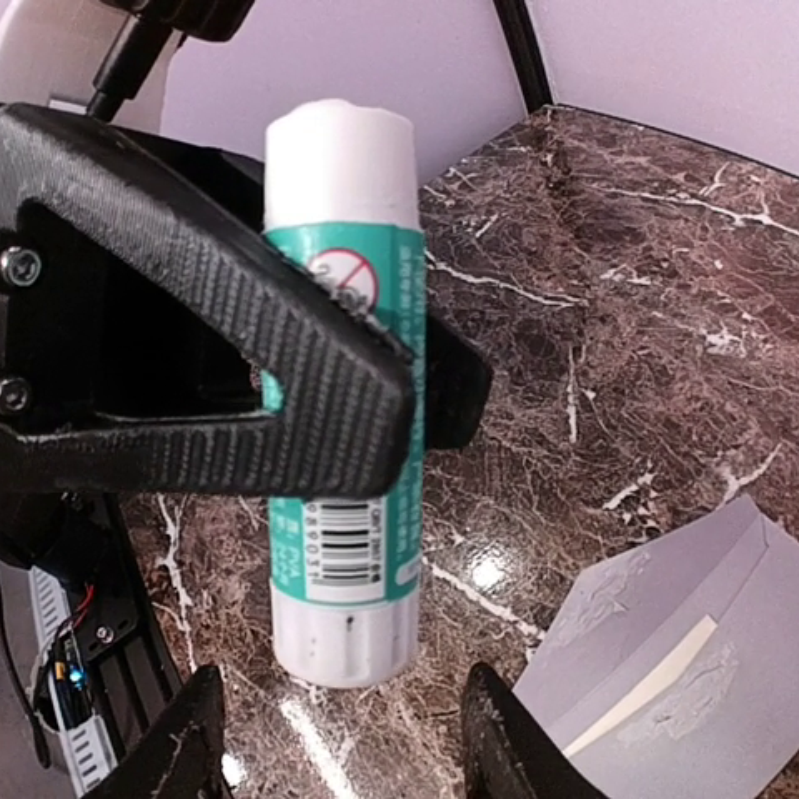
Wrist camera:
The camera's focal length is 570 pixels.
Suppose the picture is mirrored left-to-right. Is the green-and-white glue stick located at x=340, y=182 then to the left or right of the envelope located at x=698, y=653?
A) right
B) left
A
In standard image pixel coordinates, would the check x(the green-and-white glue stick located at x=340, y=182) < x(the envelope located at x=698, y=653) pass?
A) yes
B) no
A
